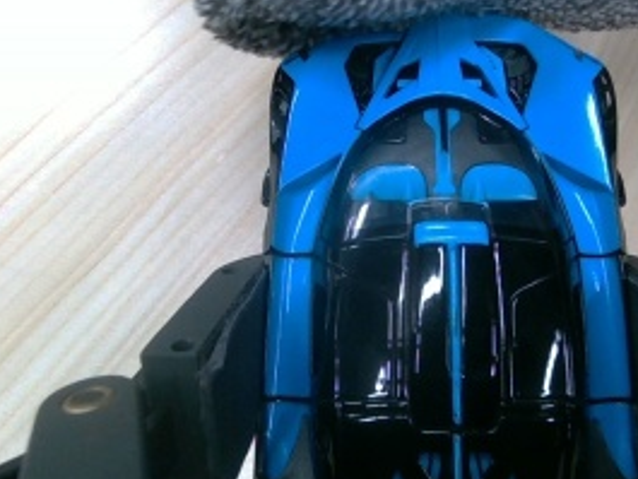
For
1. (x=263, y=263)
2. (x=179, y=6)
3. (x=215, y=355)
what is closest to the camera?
(x=215, y=355)

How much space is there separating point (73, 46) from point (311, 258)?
16.9 cm

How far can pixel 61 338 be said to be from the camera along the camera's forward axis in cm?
16.5

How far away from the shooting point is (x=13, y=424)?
6.18 inches

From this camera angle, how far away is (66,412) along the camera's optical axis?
0.060 m

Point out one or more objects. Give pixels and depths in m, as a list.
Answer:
- blue-and-black toy car (444, 292): 0.070 m

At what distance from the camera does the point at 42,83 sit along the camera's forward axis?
0.665 feet

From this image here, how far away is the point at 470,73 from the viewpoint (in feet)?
0.313

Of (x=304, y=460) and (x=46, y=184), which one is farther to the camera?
(x=46, y=184)

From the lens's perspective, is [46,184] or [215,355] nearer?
[215,355]

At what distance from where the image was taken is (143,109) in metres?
0.196

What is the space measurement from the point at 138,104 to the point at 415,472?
170mm

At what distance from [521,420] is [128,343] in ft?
0.418

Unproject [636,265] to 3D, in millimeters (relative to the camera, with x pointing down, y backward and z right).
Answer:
(4, -79, 51)

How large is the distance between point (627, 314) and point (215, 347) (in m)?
0.061

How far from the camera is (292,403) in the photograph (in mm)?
77

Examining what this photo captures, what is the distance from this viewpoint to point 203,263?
0.561ft

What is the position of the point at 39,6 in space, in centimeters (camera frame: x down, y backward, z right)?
(-8.9, -21.7, -10.5)
